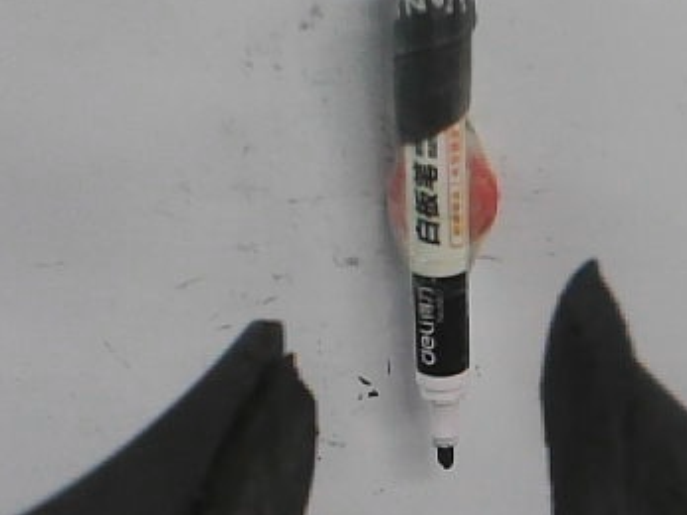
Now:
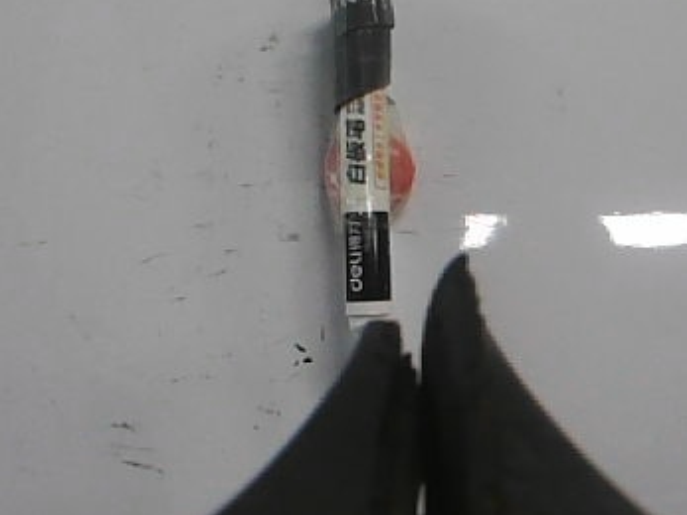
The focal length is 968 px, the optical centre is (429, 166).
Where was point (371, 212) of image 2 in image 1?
[446, 278]
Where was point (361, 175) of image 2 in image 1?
[433, 234]
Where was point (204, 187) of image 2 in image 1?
[242, 202]
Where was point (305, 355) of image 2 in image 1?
[370, 388]
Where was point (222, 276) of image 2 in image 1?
[271, 303]
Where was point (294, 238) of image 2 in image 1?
[352, 263]
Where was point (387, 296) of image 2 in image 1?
[464, 366]
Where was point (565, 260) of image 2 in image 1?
[681, 292]
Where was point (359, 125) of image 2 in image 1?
[431, 173]
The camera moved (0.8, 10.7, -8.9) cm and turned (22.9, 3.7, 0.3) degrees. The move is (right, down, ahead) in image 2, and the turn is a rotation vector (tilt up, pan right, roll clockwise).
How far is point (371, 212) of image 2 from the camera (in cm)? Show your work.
Same point in image 1: (446, 278)
Lens distortion: small
Without the rotation = (446, 278) rotated by (-22.9, -3.7, -0.3) degrees = (382, 714)
Disparity in y = 714 - 212 = 502 px
Pixels from centre = 714 - 166 = 548 px
Depth = (focal length · move down - pixels from centre · move ahead) / disparity = (968 · 10.7 - 548 · (-8.9)) / 502 = (10357.6 - (-4877.2)) / 502 = 15234.8 / 502 = 30.3 cm
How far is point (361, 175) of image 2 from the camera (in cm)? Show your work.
Same point in image 1: (433, 234)
Lens distortion: small
Without the rotation = (433, 234) rotated by (-22.9, -3.7, -0.3) degrees = (368, 658)
Disparity in y = 658 - 175 = 483 px
Pixels from centre = 658 - 166 = 492 px
Depth = (focal length · move down - pixels from centre · move ahead) / disparity = (968 · 10.7 - 492 · (-8.9)) / 483 = (10357.6 - (-4378.8)) / 483 = 14736.4 / 483 = 30.5 cm
